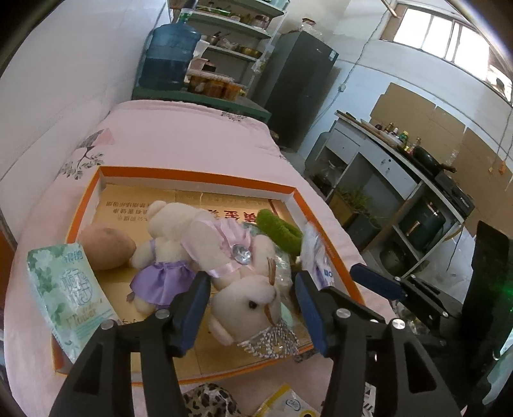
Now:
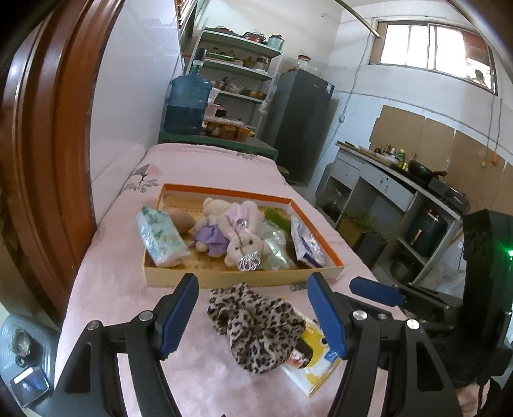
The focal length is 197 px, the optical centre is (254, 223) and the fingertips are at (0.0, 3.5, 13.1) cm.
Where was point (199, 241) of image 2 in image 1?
[138, 297]
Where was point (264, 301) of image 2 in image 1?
out of view
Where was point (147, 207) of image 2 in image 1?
[35, 252]
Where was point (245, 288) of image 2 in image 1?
out of view
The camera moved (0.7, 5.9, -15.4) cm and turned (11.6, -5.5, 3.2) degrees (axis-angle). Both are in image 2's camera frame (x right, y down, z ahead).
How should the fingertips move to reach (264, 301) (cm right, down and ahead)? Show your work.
Match in image 1: out of view, so can't triangulate
Estimated depth ≈ 18.7 cm
Right of the camera ≈ 1.0 cm
Down from the camera ≈ 7.8 cm
Offset = (right, down, depth) − fingertips = (1.0, 7.8, 18.7) − (0.0, 3.5, 13.1) = (1.0, 4.3, 5.6) cm
Is that point where the fingertips would close? no
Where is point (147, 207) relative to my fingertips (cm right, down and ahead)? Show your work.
Match in image 1: (35, 252)
Lens distortion: too large to triangulate
Estimated depth ≈ 22.1 cm
Right of the camera ≈ -13.5 cm
Down from the camera ≈ -2.0 cm
Offset = (right, down, depth) − fingertips = (-13.5, -2.0, 22.1) − (0.0, 3.5, 13.1) = (-13.5, -5.5, 9.0) cm
Is that point where the fingertips would close? no
